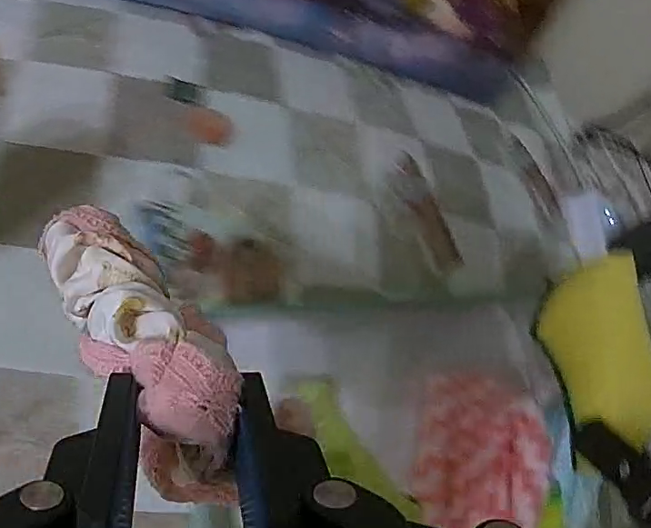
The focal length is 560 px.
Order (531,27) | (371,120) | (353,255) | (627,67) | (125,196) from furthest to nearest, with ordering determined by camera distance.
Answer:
(627,67) > (531,27) > (371,120) > (353,255) > (125,196)

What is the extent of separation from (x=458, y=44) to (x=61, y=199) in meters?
0.36

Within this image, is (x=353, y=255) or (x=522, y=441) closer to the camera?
(x=522, y=441)

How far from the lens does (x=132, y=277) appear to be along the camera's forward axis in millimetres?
130

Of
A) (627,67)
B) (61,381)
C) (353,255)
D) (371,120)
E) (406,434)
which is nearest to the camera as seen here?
(61,381)

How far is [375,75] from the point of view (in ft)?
1.52

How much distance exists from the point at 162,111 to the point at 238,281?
0.12 m

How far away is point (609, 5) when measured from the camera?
0.54 meters

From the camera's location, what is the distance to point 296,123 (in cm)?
38.8

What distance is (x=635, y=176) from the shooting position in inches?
26.67

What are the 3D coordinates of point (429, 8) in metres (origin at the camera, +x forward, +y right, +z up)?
(0.431, 0.098, 0.209)

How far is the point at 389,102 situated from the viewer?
0.45m

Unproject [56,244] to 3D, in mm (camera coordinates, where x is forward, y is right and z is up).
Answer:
(137, -72, 5)

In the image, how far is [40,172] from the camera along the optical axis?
28.1cm

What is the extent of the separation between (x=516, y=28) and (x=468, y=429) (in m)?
0.35

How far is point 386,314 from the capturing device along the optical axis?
0.35 metres

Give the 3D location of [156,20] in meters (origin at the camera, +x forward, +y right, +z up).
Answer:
(0.370, -0.117, 0.181)

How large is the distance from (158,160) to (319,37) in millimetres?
192

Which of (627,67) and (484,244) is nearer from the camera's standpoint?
(484,244)

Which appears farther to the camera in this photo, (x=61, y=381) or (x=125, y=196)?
(x=125, y=196)

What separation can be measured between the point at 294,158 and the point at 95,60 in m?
0.15

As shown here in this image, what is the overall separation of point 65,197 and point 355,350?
191mm

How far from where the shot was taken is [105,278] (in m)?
0.13
